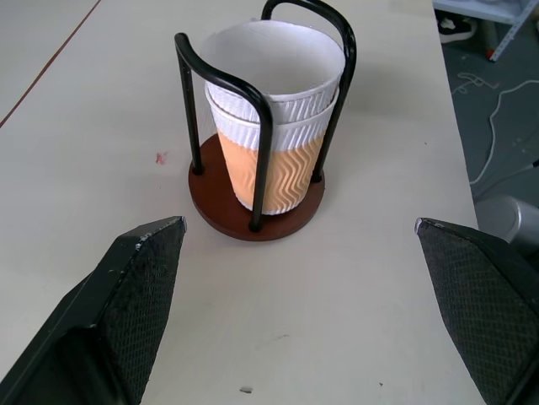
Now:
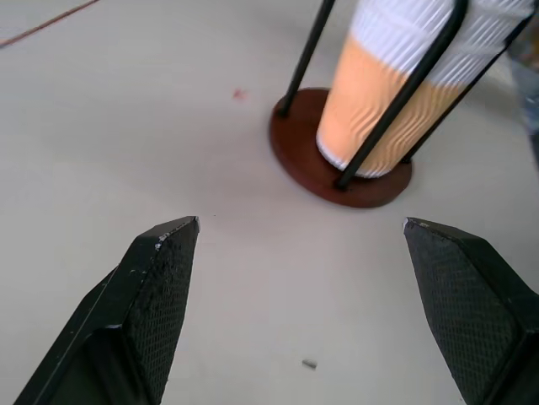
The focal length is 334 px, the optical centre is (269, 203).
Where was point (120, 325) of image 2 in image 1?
on the gripper
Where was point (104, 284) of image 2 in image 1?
on the gripper
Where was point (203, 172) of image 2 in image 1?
hidden
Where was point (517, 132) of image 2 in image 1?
[415, 99]
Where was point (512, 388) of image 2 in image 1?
on the gripper
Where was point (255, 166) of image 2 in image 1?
hidden
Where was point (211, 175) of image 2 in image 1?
hidden
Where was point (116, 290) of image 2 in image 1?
on the gripper
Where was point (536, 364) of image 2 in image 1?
on the gripper
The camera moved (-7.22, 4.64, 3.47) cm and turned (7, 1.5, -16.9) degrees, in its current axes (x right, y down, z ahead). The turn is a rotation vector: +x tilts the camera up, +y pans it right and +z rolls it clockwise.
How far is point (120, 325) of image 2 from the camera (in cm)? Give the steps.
In image 1: it moves with the camera, so can't triangulate
Depth by eye ≈ 5.7 cm
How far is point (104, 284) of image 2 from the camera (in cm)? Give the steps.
In image 1: it moves with the camera, so can't triangulate
Depth by eye ≈ 6.3 cm
